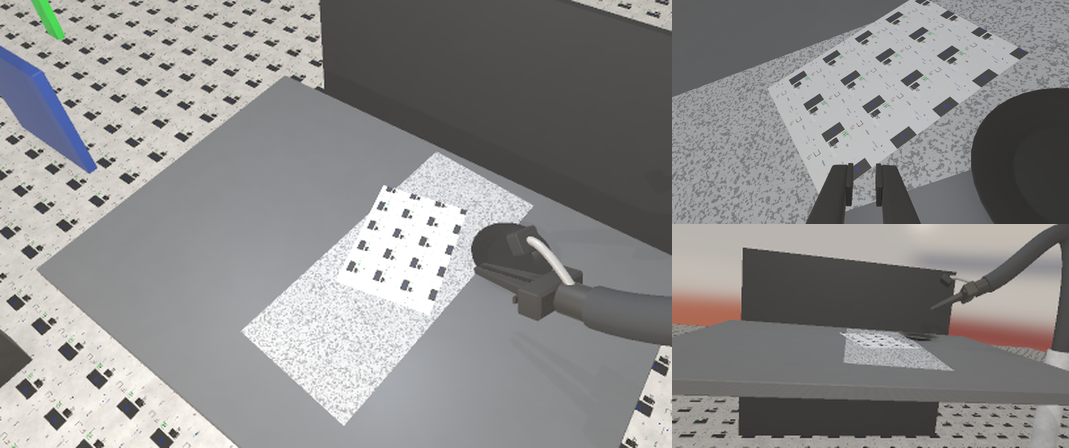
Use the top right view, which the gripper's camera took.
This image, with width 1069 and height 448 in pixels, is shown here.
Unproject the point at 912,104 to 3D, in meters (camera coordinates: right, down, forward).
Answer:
(0.051, -0.009, 0.286)

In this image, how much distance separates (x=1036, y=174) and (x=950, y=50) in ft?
0.598

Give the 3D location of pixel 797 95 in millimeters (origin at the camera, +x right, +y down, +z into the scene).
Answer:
(-106, -25, 342)

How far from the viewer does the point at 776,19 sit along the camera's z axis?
477 millimetres

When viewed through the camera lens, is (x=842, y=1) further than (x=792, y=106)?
Yes

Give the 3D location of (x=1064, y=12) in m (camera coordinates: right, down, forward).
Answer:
(0.255, -0.131, 0.310)

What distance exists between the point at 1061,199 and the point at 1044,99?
3.73 inches

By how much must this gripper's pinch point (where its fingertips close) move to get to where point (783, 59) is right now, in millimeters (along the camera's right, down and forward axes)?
(-144, -116, 289)

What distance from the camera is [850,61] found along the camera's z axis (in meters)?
0.355

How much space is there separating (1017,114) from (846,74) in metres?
0.218

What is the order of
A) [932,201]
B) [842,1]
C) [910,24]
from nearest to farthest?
[932,201] → [910,24] → [842,1]

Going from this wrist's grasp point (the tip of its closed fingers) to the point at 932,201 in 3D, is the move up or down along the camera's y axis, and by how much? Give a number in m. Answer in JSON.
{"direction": "down", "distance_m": 0.056}

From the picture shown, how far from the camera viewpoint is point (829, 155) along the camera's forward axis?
0.274m

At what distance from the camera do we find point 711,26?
528 mm

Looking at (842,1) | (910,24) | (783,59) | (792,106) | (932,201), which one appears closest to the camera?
(932,201)

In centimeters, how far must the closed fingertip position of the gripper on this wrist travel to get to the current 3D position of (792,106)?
25.0

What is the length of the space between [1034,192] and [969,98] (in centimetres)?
11.3

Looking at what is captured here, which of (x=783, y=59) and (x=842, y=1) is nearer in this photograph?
(x=783, y=59)

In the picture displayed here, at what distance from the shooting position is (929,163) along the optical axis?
0.793 ft

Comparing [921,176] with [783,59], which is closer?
[921,176]

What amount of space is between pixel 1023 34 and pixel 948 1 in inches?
5.06

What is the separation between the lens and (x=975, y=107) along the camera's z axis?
0.264 metres

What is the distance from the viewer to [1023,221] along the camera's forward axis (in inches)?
7.38

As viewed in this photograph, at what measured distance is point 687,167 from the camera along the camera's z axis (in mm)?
315

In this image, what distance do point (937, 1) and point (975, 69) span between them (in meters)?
0.160

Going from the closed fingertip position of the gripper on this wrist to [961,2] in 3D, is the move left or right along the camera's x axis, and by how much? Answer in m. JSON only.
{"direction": "right", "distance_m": 0.145}

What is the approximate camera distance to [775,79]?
0.373 meters
